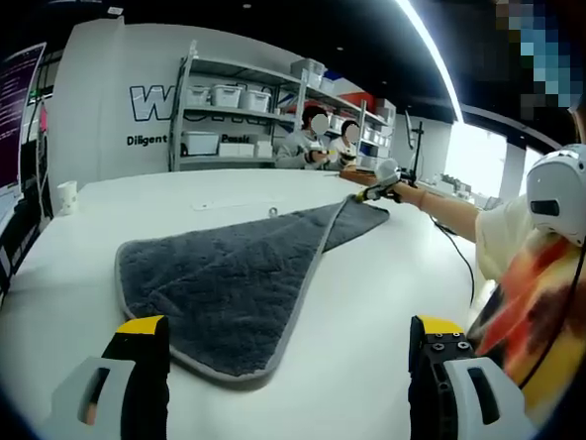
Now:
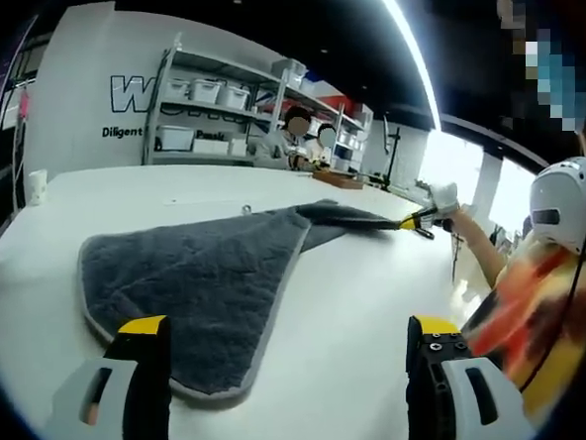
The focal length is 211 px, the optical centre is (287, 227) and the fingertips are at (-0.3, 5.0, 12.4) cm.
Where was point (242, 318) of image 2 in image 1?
[269, 311]
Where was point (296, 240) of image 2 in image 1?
[319, 239]
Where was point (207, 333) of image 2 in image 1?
[237, 326]
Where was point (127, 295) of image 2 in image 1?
[164, 295]
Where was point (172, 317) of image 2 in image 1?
[205, 313]
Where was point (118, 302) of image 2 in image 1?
[156, 301]
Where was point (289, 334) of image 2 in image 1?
[313, 328]
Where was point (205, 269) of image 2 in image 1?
[236, 268]
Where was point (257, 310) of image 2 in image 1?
[282, 304]
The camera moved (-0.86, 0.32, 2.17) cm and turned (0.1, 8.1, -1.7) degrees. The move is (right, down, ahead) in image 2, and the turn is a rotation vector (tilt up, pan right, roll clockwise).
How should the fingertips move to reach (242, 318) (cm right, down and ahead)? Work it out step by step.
In image 1: (269, 311)
Lens distortion: small
With the camera's turn undone = (269, 311) rotated by (-0.1, -8.1, 1.7) degrees = (236, 312)
Shift in x = 236 - 242 = -6 px, too small to triangulate
Estimated depth ≈ 18.9 cm
Right of the camera ≈ -4.3 cm
Down from the camera ≈ 8.9 cm
Offset = (right, down, depth) - fingertips = (-4.3, 8.9, 18.9) - (-0.3, 5.0, 12.4) = (-4.0, 3.9, 6.5) cm
If I closed now, would that point be between the fingertips? no
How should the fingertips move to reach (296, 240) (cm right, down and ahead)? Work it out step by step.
In image 1: (319, 239)
Lens distortion: small
With the camera's turn undone = (319, 239) rotated by (-0.1, -8.1, 1.7) degrees = (289, 240)
Shift in x = 289 - 296 = -7 px, too small to triangulate
Estimated depth ≈ 36.6 cm
Right of the camera = (x - centre x) × depth / focal length = (296 - 287) × 36.6 / 211 = 1.6 cm
Down from the camera = (y - centre y) × depth / focal length = (240 - 227) × 36.6 / 211 = 2.3 cm
Offset = (right, down, depth) - fingertips = (1.6, 2.3, 36.6) - (-0.3, 5.0, 12.4) = (1.9, -2.7, 24.2) cm
If I closed now, would that point be between the fingertips? no
